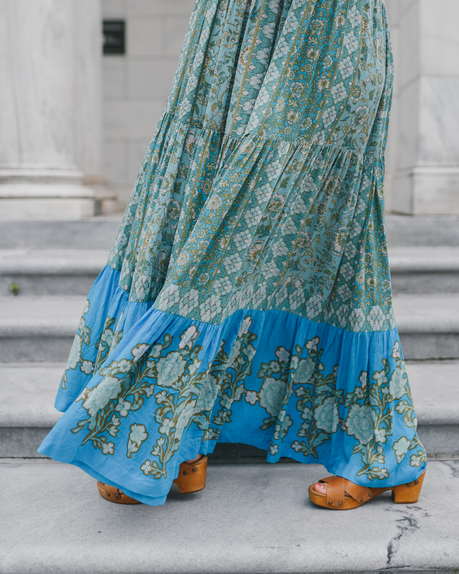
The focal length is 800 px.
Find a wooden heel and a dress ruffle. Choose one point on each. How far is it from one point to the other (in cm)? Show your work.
Wooden heel: pixel (408, 491), depth ≈ 172.9 cm
Dress ruffle: pixel (237, 398), depth ≈ 179.4 cm
Gap in the image plane ≈ 41.4 cm
Depth gap = 179.4 - 172.9 = 6.5 cm
Total distance = √(gap in the image plane² + depth gap²) = √(41.4² + 6.5²) = 41.9 cm
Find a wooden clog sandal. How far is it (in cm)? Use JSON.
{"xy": [361, 493], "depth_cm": 171.4}
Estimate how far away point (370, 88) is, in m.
1.629
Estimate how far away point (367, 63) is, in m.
1.624
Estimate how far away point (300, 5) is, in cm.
158.2
